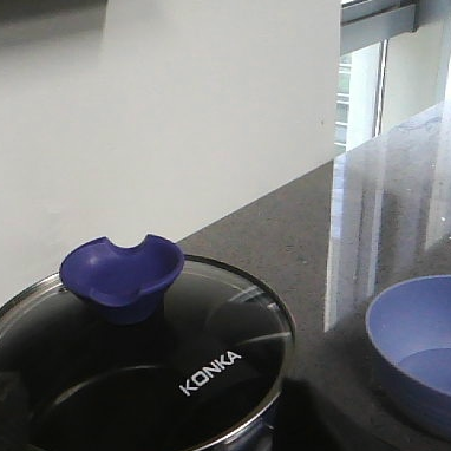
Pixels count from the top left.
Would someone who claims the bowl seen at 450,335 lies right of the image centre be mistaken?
no
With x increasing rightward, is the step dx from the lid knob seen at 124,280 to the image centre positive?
yes
